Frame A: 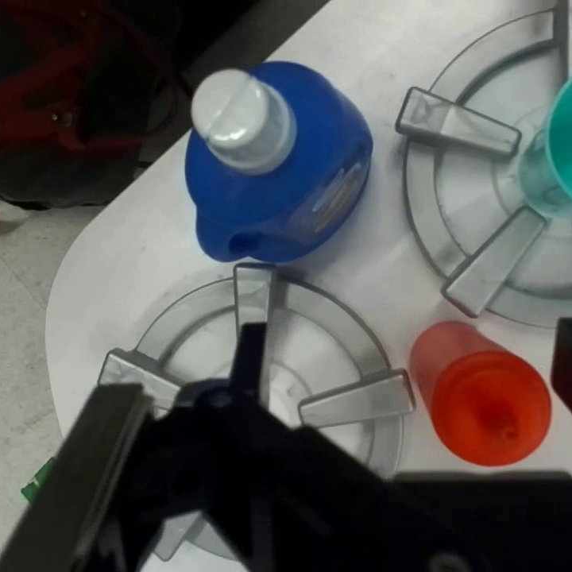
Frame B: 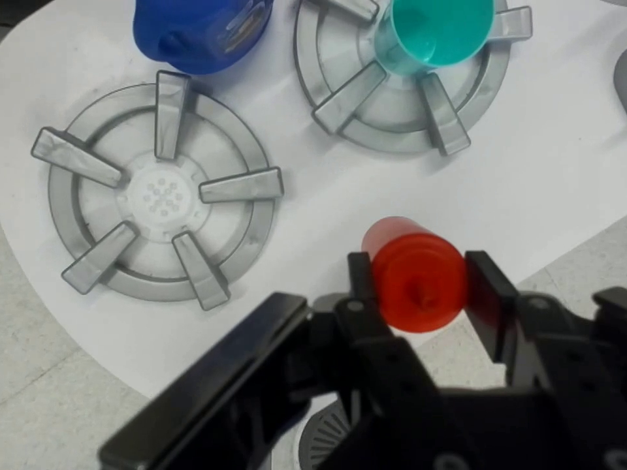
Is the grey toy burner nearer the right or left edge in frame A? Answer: Right.
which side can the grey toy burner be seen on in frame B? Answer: Left.
